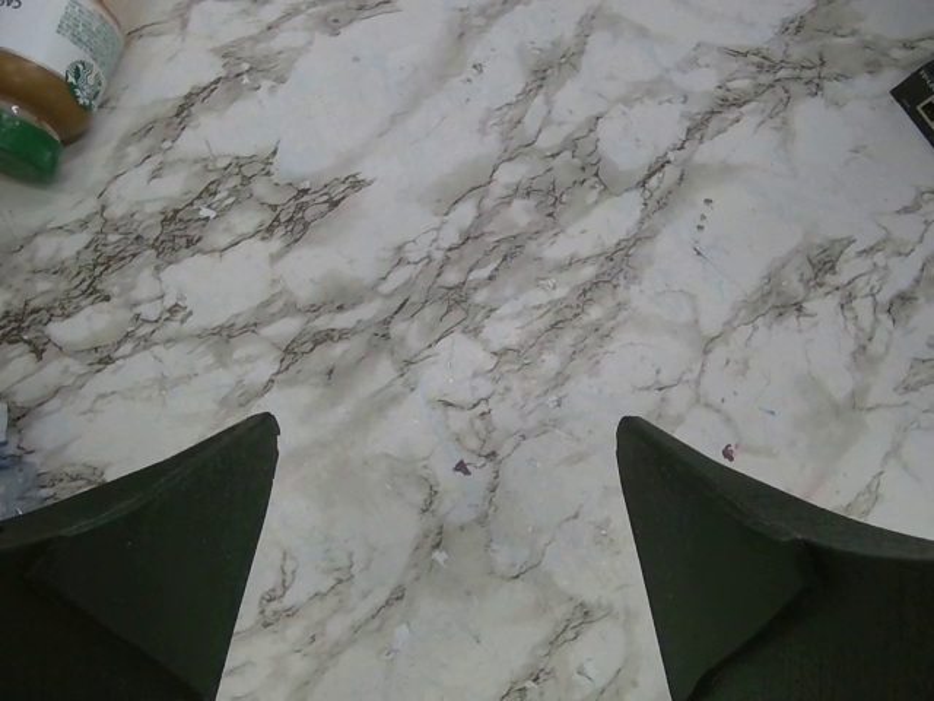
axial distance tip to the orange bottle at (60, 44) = 8 in
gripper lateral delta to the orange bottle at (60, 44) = 8 in left
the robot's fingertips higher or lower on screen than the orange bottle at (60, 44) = lower
